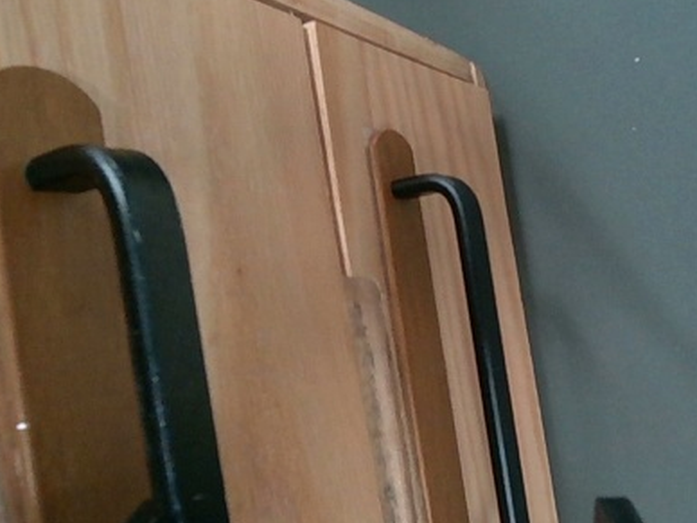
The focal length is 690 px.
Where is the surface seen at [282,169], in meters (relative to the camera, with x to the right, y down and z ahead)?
(-0.021, -0.030, 0.233)

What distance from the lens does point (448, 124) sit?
336 mm

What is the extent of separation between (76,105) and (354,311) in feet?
0.384

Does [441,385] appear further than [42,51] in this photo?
Yes

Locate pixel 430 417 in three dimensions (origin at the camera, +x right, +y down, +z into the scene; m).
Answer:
(0.033, 0.063, 0.274)

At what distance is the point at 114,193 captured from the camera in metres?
0.142

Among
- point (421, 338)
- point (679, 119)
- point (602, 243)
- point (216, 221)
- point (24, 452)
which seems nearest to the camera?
point (24, 452)

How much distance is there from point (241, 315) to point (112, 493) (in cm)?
6.2

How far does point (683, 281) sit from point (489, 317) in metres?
0.127

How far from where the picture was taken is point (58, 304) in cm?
16.0

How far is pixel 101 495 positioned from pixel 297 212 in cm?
10.9

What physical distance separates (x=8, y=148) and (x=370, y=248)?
13.7 cm

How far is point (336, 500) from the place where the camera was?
0.739 ft

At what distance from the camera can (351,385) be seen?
243 mm

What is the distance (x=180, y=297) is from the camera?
0.147 m

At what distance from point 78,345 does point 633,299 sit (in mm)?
279

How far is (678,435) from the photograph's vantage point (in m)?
0.337

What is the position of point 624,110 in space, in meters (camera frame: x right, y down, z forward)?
(0.143, -0.078, 0.346)

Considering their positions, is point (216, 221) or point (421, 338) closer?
point (216, 221)

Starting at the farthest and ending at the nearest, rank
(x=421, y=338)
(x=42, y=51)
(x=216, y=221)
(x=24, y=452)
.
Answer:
(x=421, y=338) → (x=216, y=221) → (x=42, y=51) → (x=24, y=452)

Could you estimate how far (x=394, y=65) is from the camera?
1.002 ft

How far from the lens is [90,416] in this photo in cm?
16.1

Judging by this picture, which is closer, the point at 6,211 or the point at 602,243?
the point at 6,211
